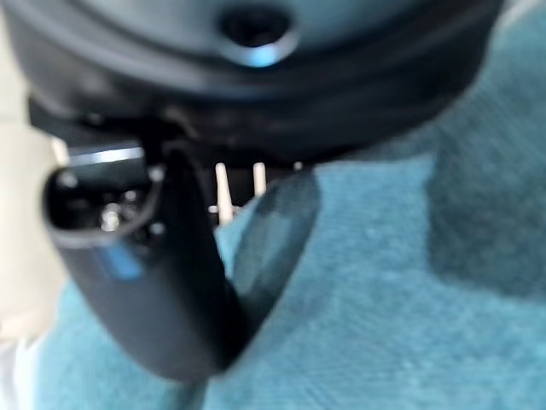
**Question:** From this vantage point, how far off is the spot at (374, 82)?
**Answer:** approximately 4.6 centimeters

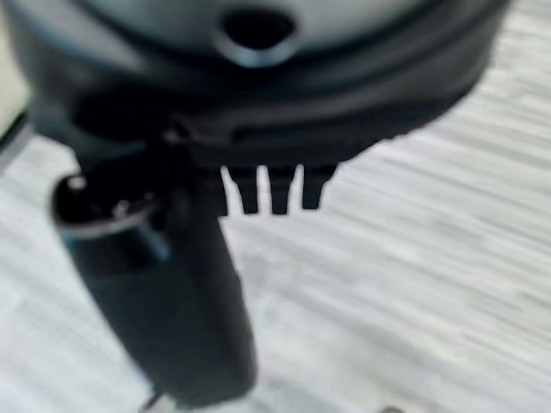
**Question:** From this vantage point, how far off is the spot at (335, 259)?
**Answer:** approximately 62.9 centimeters

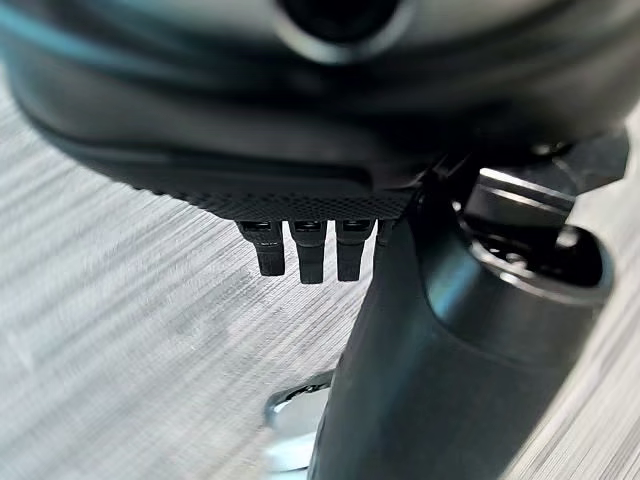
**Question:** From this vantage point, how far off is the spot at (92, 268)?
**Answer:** approximately 52.5 centimeters

